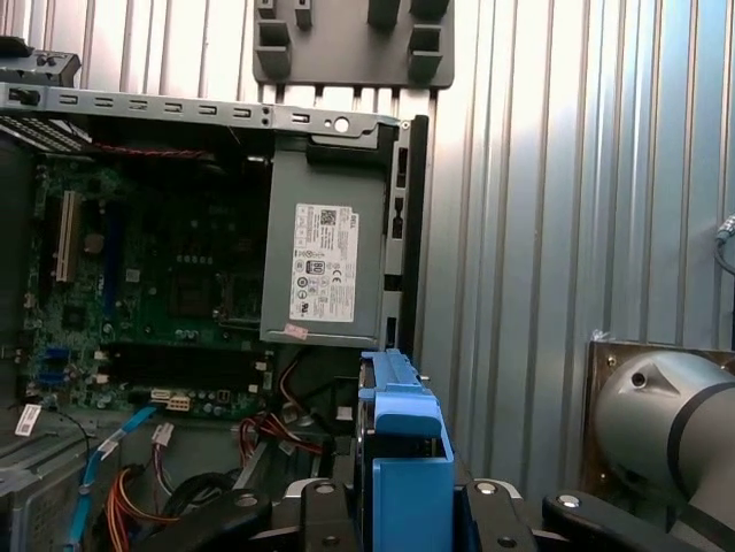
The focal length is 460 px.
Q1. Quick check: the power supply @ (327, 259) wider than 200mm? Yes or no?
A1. no

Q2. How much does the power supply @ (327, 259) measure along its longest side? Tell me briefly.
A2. Maybe 116mm.

